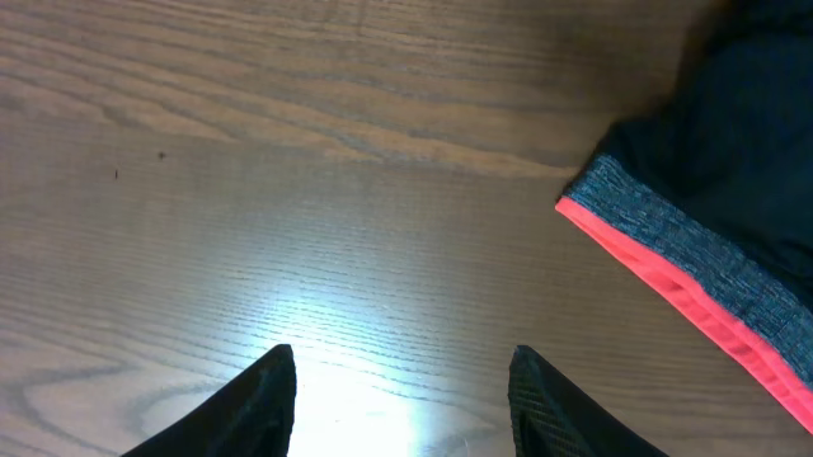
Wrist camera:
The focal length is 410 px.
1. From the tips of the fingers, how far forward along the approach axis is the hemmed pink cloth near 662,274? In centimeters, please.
Something like 16.6 centimeters.
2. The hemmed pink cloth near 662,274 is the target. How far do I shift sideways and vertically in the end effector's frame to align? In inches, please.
Move the gripper 6.8 inches right and 2.8 inches down.
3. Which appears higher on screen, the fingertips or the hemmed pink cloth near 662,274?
The hemmed pink cloth near 662,274 is higher in the picture.
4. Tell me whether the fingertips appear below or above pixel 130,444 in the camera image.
In the camera image, the fingertips are above pixel 130,444.
